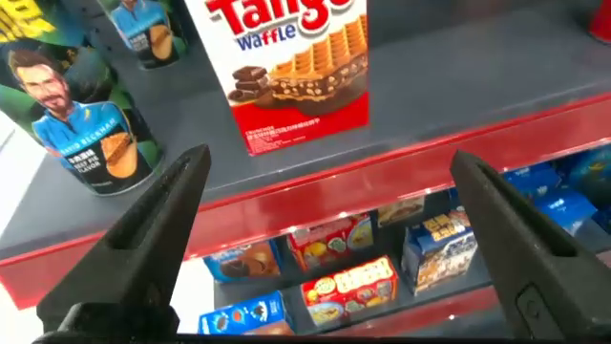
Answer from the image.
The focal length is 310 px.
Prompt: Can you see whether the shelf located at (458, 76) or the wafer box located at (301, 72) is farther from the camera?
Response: the shelf

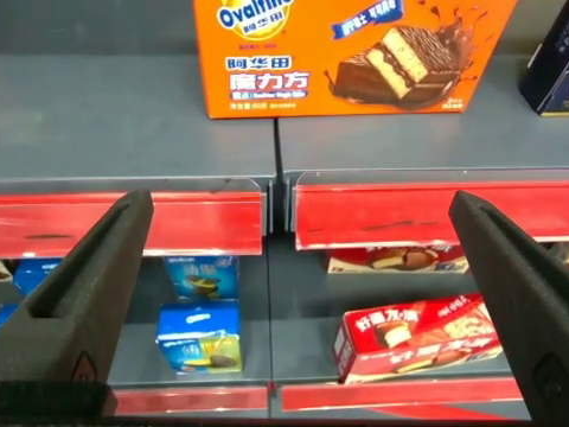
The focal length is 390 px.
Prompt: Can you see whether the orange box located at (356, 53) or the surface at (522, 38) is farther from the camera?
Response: the surface at (522, 38)

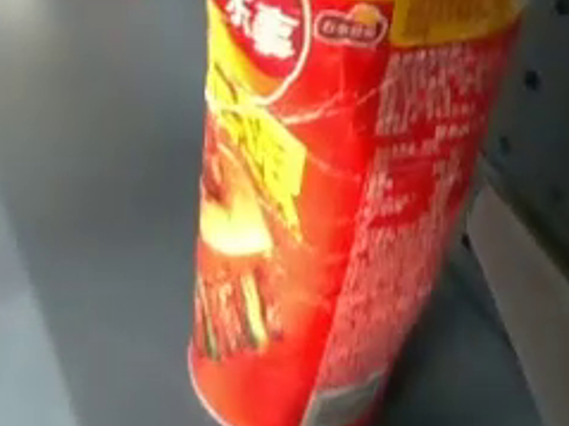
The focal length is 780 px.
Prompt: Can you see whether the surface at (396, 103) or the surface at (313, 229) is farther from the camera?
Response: the surface at (313, 229)

